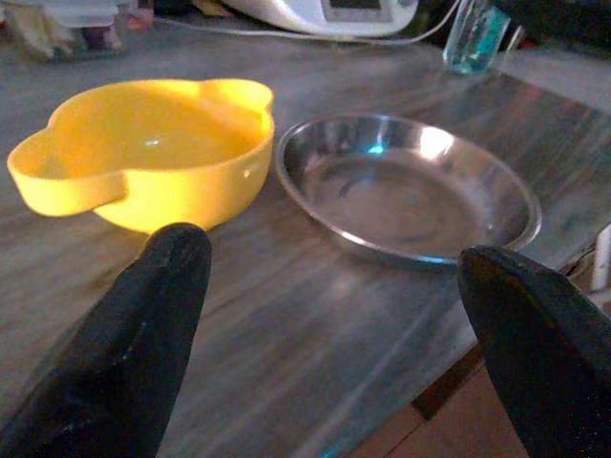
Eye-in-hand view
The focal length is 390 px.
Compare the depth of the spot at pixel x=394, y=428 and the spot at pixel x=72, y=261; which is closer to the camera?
the spot at pixel x=394, y=428

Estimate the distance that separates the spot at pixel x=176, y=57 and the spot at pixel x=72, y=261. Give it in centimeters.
29.4cm

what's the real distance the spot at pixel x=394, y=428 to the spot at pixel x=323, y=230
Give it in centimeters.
9.9cm

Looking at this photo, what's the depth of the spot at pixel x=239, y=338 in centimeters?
16.5cm

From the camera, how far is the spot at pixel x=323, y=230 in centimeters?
20.9cm

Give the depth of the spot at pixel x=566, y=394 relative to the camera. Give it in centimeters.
6.4cm

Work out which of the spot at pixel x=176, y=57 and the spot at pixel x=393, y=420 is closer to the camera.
the spot at pixel x=393, y=420

